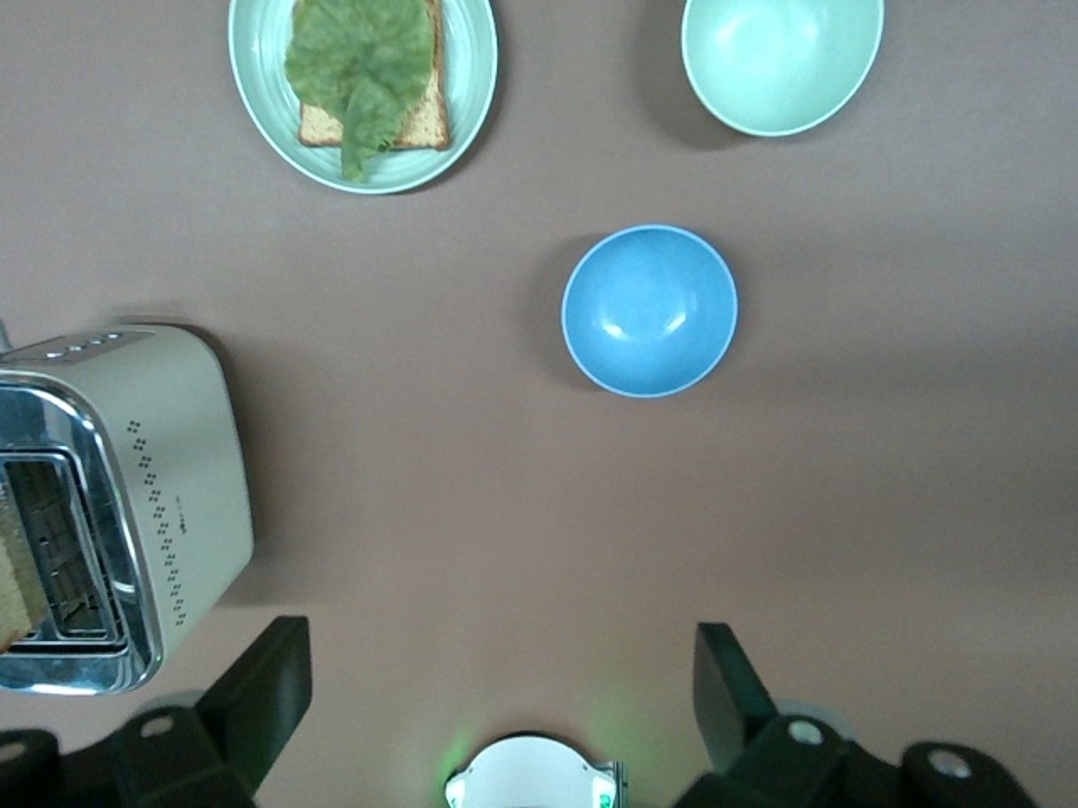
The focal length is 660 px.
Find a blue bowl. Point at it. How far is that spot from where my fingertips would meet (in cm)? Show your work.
Where the fingertips would meet: at (503, 658), depth ≈ 16.4 cm
Blue bowl: at (649, 303), depth ≈ 54.5 cm
Forward = object depth - fingertip depth = 54.5 - 16.4 = 38.1 cm
Right of the fingertips ≈ 9.8 cm
Down from the fingertips ≈ -15.2 cm
Distance = √(forward² + right² + down²) = √(38.1² + 9.8² + (-15.2)²) = 42.2 cm
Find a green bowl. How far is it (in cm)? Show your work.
Location: (772, 66)
Opposite edges: (686, 68), (869, 68)
Size in pixels = 869 - 686 = 183 px
Actual size ≈ 12.4 cm
Distance from the camera = focal length × actual size / size in pixels = 660 × 12.4 / 183 = 44.7 cm
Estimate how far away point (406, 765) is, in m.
0.72
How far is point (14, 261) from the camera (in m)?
0.56
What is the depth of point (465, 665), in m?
0.68
